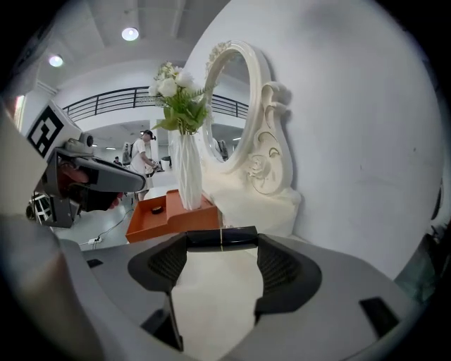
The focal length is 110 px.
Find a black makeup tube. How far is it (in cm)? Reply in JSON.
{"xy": [236, 236], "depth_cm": 9.5}
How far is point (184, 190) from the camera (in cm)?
27.6
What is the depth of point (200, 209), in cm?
27.5
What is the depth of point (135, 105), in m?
2.407
